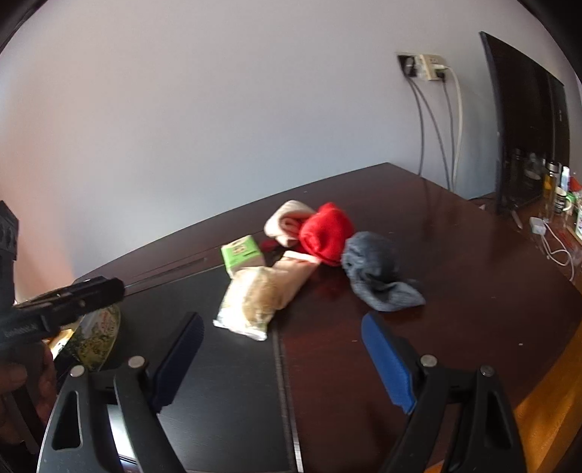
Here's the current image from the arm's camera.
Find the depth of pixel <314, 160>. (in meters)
about 0.562 m
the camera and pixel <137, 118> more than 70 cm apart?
no
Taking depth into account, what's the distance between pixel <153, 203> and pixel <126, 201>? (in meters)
about 0.094 m
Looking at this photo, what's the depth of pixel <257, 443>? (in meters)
about 0.120 m
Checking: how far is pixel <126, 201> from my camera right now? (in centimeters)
about 53.0 cm
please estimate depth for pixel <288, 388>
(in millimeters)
about 160 mm
